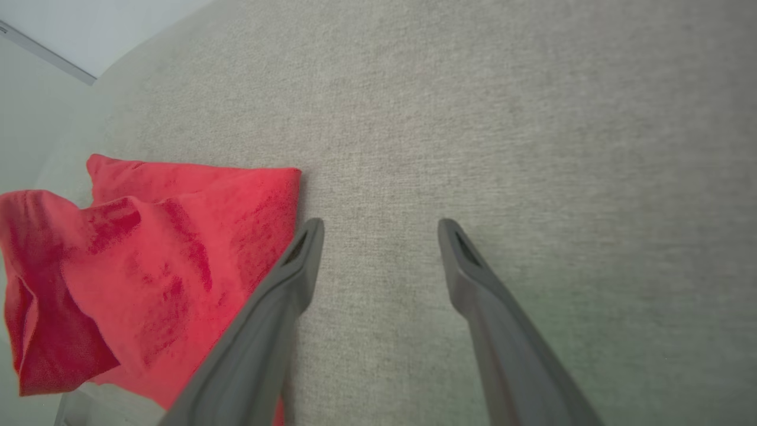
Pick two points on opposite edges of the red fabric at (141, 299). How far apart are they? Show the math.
True span ≈ 15.2 cm
Endpoints: (135, 392), (151, 163)
Span in the image = √((151 - 135)² + (392 - 163)²) = 230 px
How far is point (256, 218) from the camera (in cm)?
15.7
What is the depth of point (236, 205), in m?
0.16
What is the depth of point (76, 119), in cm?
43.0
